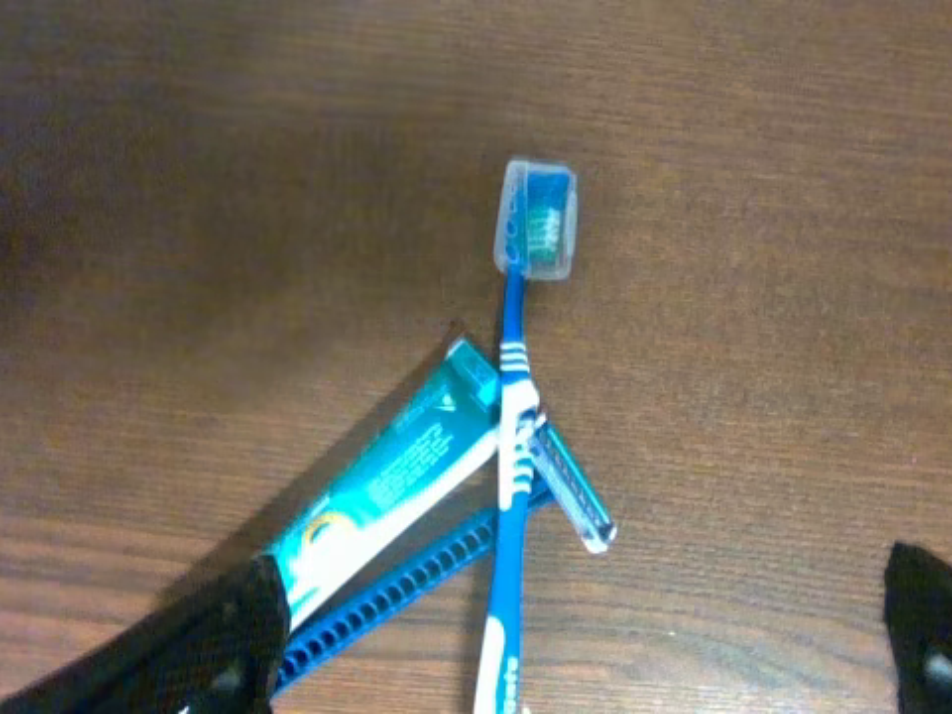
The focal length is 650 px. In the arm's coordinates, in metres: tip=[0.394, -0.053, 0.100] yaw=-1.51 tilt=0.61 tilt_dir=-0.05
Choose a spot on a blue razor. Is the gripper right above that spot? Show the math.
Blue razor: at (572, 486)
Going straight down, the gripper lands at: (535, 525)
Error right in the image ≈ 0.011 m
Error up in the image ≈ 0.013 m
Image right, in the arm's axes = (cos(yaw), sin(yaw)) = (cos(-1.51), sin(-1.51)) = (0.061, -0.998)
Image up, in the arm's axes = (-sin(yaw), cos(yaw)) = (0.998, 0.061)
Move = error right * image right + error up * image up = 0.011 * (0.061, -0.998) + 0.013 * (0.998, 0.061) = (0.014, -0.010) m
Goal = tip + move = (0.394, -0.053) + (0.014, -0.010) = (0.408, -0.063) m
Length of the move = sqrt(0.014^2 + (-0.010)^2) = 0.017 m
Lined up (within 0.02 m)? 0.017 < 0.02, so yes
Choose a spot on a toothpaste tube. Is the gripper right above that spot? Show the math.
Toothpaste tube: at (393, 482)
Going straight down, the gripper lands at: (535, 525)
Error right in the image ≈ -0.042 m
Error up in the image ≈ 0.014 m
Image right, in the arm's axes = (cos(yaw), sin(yaw)) = (cos(-1.51), sin(-1.51)) = (0.061, -0.998)
Image up, in the arm's axes = (-sin(yaw), cos(yaw)) = (0.998, 0.061)
Move = error right * image right + error up * image up = -0.042 * (0.061, -0.998) + 0.014 * (0.998, 0.061) = (0.011, 0.043) m
Goal = tip + move = (0.394, -0.053) + (0.011, 0.043) = (0.405, -0.010) m
Length of the move = sqrt(0.011^2 + 0.043^2) = 0.044 m
Lined up (within 0.02 m)? 0.044 >= 0.02, so no
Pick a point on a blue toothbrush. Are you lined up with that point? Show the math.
Blue toothbrush: at (510, 397)
Going straight down, the gripper lands at: (535, 525)
Error right in the image ≈ -0.009 m
Error up in the image ≈ 0.040 m
Image right, in the arm's axes = (cos(yaw), sin(yaw)) = (cos(-1.51), sin(-1.51)) = (0.061, -0.998)
Image up, in the arm's axes = (-sin(yaw), cos(yaw)) = (0.998, 0.061)
Move = error right * image right + error up * image up = -0.009 * (0.061, -0.998) + 0.040 * (0.998, 0.061) = (0.039, 0.011) m
Goal = tip + move = (0.394, -0.053) + (0.039, 0.011) = (0.433, -0.042) m
Length of the move = sqrt(0.039^2 + 0.011^2) = 0.041 m
Lined up (within 0.02 m)? 0.041 >= 0.02, so no
